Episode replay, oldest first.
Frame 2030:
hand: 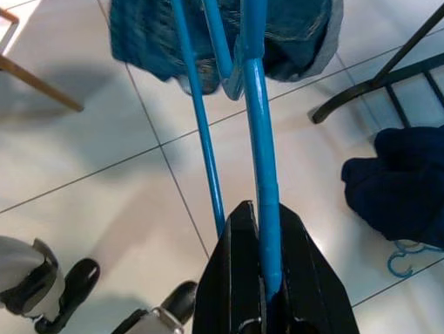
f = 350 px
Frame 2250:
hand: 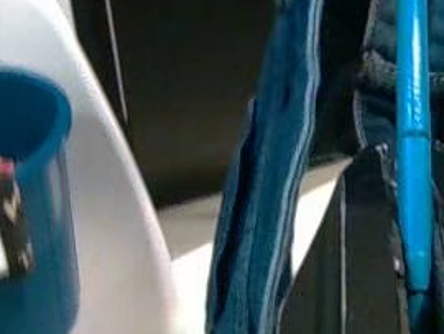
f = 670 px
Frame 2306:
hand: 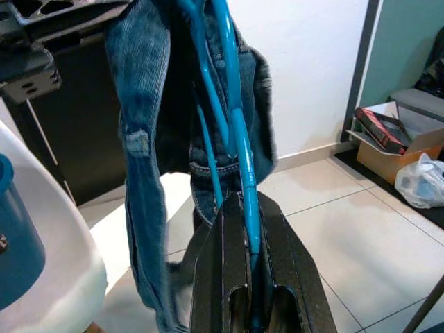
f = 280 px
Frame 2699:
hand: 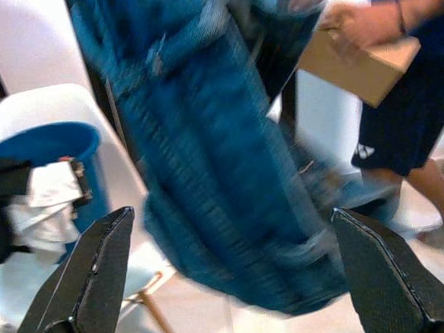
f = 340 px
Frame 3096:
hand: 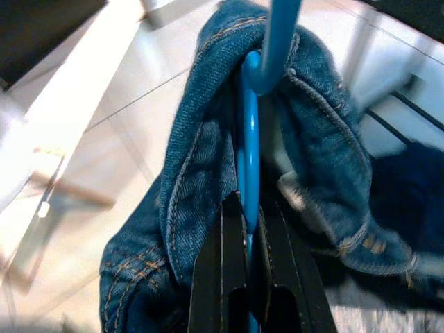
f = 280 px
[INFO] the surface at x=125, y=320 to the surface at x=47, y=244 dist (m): 0.983
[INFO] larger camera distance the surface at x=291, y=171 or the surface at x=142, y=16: surface at x=142, y=16
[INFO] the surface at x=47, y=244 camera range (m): 0.903
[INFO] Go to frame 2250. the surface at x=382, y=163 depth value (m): 0.084
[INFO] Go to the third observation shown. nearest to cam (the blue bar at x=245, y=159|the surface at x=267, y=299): surface at x=267, y=299
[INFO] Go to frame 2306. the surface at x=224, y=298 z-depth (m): 0.061
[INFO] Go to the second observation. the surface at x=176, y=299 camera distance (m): 0.865
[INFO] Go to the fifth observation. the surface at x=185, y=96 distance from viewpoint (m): 0.089
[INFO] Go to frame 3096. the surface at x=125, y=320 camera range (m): 0.098
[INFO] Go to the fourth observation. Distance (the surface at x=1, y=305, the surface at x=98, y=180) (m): 0.348
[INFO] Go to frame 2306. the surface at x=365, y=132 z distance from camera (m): 1.306
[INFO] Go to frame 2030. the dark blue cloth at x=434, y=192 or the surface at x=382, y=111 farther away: surface at x=382, y=111
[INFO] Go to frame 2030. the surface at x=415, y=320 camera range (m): 0.802
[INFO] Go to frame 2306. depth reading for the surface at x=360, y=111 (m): 1.301
